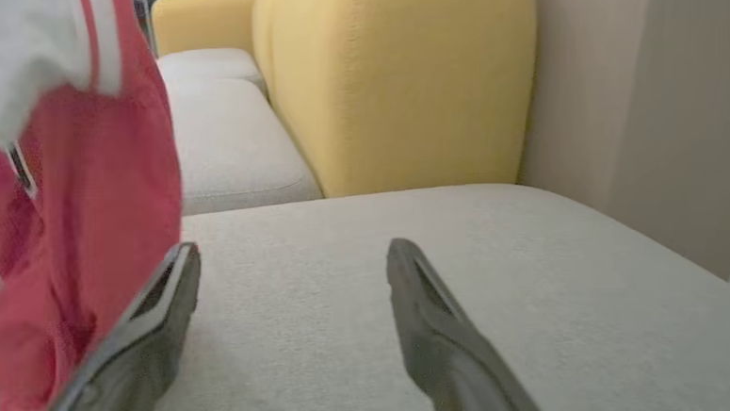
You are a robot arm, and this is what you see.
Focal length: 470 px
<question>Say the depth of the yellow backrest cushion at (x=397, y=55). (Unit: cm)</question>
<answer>About 67.3 cm from the camera.</answer>
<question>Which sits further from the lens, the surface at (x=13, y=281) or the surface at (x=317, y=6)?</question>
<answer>The surface at (x=317, y=6), it's more distant.</answer>
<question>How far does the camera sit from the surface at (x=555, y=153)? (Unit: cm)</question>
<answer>Approximately 73.7 cm.</answer>
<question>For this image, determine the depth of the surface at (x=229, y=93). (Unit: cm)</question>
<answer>I'd say 134.5 cm.</answer>
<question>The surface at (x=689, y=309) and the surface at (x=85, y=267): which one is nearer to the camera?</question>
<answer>The surface at (x=85, y=267) is in front.</answer>
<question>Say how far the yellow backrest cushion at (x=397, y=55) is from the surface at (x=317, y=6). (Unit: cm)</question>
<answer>20.6 cm or so.</answer>
